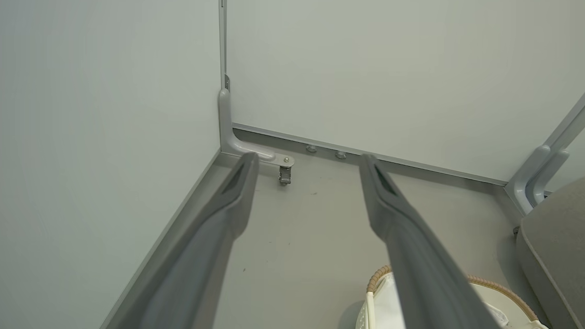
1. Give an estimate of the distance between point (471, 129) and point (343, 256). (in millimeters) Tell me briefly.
The segment joining point (471, 129) and point (343, 256) has a length of 480 millimeters.
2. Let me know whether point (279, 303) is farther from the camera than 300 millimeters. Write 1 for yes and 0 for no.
1
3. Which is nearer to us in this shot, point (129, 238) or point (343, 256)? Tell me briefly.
Looking at point (129, 238) and point (343, 256), the camera sits closer to point (129, 238).
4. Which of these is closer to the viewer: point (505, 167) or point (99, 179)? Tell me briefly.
Depth-wise, of point (505, 167) and point (99, 179), the nearer is point (99, 179).
